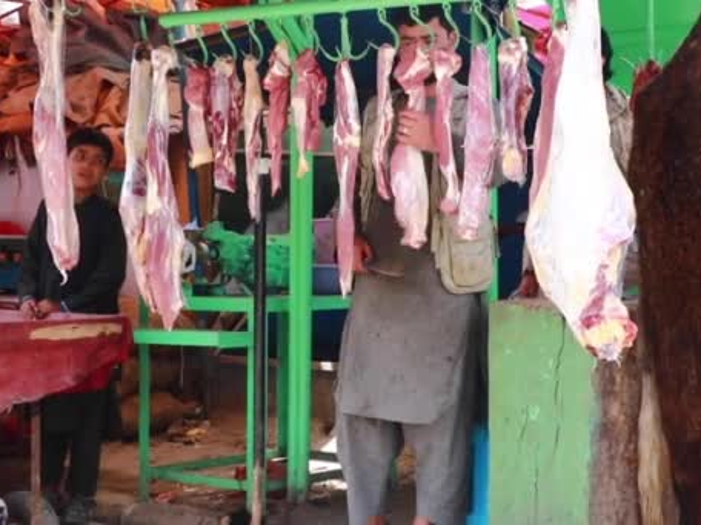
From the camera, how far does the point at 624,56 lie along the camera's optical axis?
14.9 feet

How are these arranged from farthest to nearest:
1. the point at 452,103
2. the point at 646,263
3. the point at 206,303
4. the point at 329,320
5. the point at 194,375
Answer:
the point at 194,375 > the point at 329,320 > the point at 206,303 > the point at 452,103 > the point at 646,263

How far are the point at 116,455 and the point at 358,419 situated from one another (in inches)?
129

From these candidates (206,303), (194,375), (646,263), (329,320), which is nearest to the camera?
(646,263)

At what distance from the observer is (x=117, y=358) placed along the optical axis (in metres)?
4.27

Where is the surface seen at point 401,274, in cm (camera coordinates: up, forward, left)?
(-4, 388, -20)

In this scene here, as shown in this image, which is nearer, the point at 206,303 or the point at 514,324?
the point at 514,324

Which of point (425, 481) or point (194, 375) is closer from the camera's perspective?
point (425, 481)

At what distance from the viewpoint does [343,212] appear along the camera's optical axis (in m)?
3.42

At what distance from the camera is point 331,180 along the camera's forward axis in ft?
21.3

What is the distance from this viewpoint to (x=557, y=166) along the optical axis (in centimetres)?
237

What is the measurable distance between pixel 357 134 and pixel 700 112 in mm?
1129

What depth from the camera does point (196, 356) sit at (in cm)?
800

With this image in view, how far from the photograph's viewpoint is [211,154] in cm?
373

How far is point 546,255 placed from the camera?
2.34 m

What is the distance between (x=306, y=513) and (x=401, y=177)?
2.22 metres

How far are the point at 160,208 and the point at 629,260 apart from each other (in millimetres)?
1833

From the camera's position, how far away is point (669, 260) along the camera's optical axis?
113 inches

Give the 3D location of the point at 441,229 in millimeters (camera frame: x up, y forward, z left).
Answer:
(122, 3748, -339)

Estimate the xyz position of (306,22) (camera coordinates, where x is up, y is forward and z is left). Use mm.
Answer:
(913, 3854, 166)

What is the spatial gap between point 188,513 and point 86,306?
3.82 ft

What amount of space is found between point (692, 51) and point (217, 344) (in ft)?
8.88

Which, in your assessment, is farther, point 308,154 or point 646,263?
point 308,154
